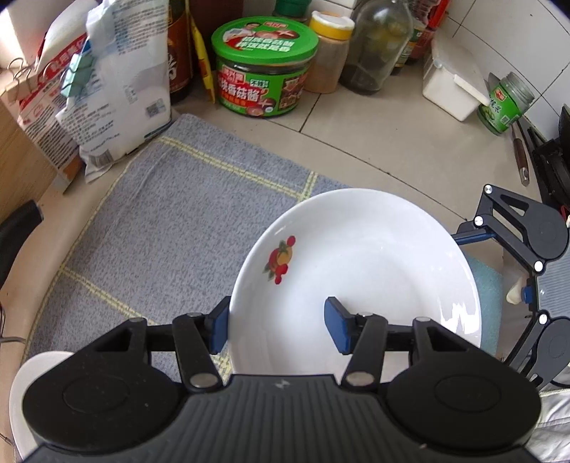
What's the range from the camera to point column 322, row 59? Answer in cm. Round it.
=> 24 cm.
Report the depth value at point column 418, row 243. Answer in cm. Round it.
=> 18 cm.
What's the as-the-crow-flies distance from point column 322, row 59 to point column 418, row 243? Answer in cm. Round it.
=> 22 cm.
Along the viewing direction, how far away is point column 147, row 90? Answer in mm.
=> 178 mm.
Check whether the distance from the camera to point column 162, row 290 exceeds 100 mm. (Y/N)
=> Y.
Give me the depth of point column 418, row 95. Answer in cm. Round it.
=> 34 cm.
